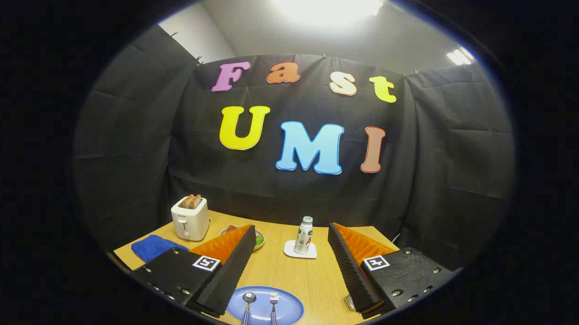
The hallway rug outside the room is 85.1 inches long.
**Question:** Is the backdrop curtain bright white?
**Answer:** No, it's black

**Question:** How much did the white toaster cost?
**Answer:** The photo doesn't show the toaster's price, so I can't tell.

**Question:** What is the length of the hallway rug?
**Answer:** 85.1 inches

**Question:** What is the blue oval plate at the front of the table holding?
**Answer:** A spoon and a fork

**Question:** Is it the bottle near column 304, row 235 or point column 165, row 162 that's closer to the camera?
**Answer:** the bottle near column 304, row 235

